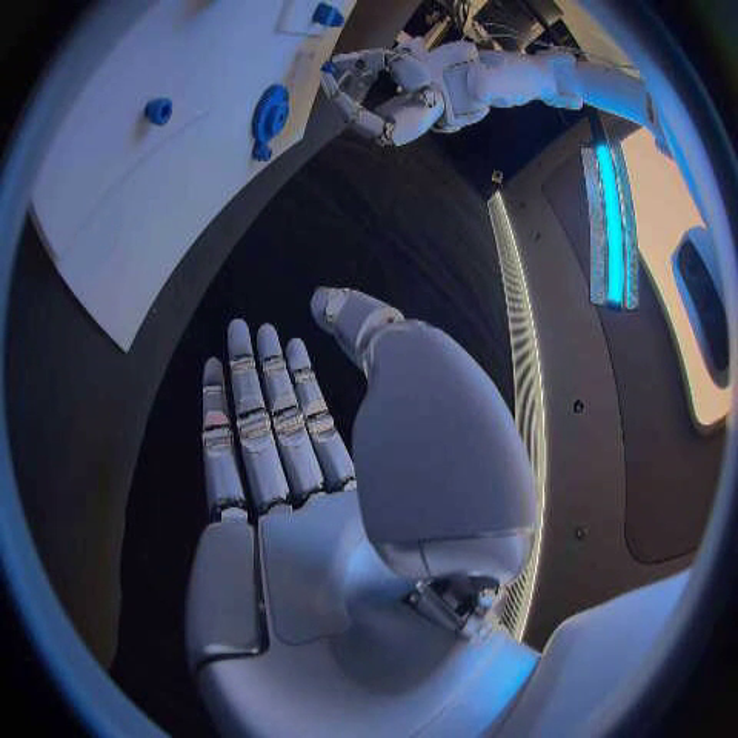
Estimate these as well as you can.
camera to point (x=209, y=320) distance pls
Around 24.9 cm
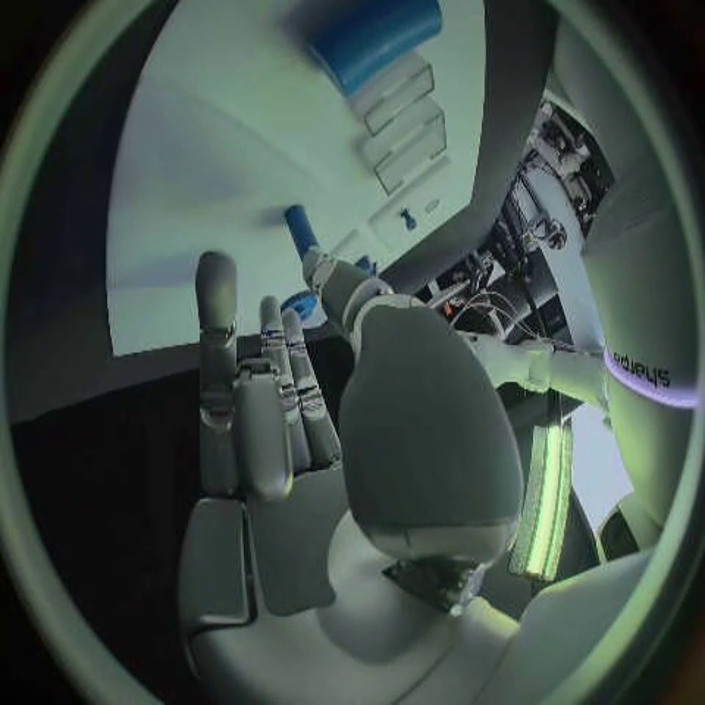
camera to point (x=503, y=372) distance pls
Around 40.8 cm
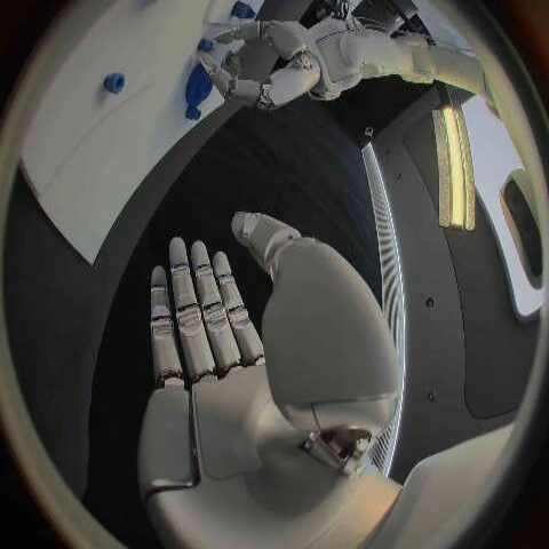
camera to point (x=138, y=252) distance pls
Around 22.3 cm
